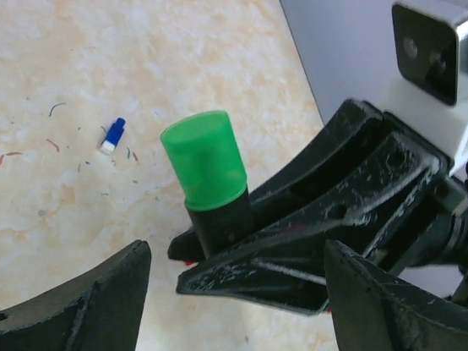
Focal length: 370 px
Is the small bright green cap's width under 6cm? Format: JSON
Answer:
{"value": true}
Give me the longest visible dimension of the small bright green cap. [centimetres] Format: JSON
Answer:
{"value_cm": 3.6}
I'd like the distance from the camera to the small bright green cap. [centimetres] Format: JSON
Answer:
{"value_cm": 12.7}
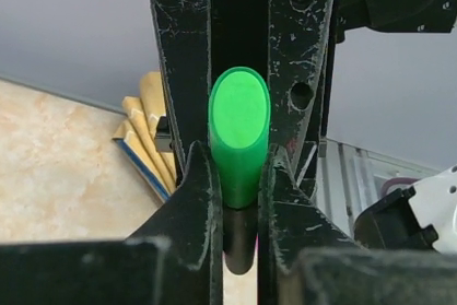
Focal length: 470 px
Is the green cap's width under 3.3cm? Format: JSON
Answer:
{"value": true}
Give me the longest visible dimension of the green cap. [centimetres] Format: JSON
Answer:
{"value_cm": 3.7}
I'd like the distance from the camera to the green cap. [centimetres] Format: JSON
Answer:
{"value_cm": 11.8}
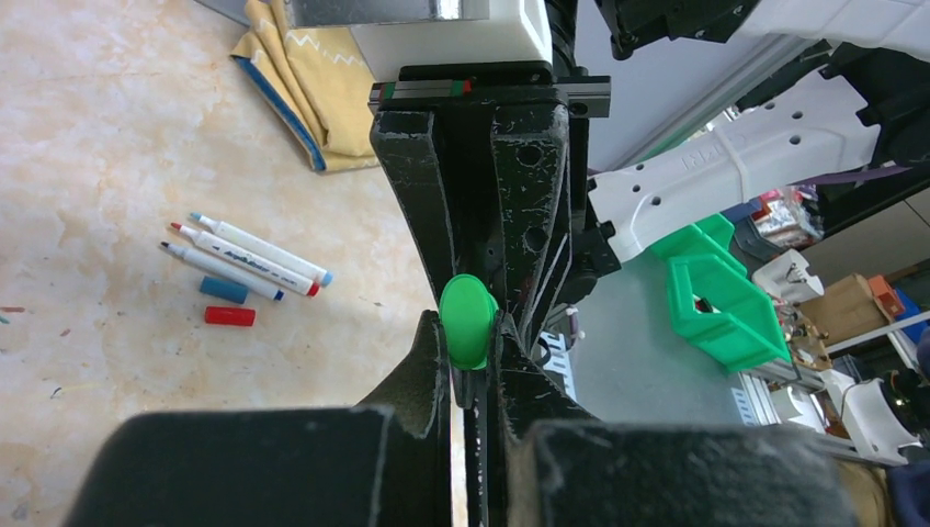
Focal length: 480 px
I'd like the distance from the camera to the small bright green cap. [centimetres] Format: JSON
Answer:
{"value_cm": 13.2}
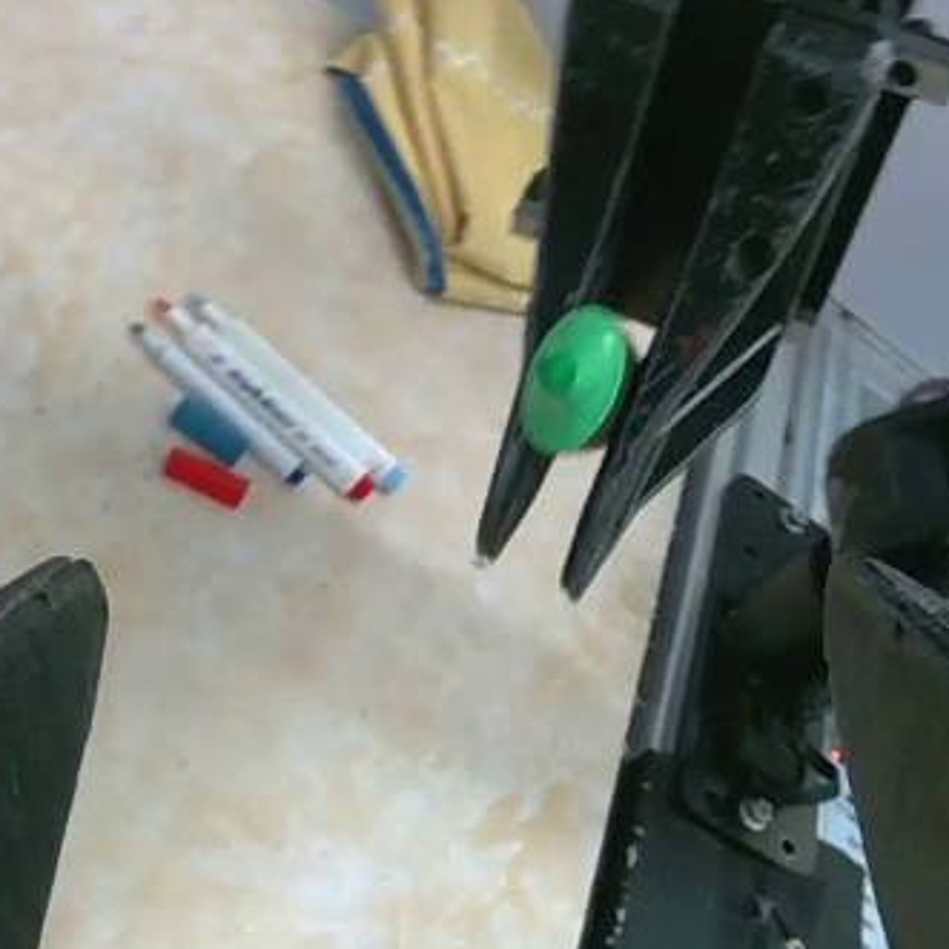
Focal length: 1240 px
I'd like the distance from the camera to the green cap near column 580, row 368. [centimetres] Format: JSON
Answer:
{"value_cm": 22.4}
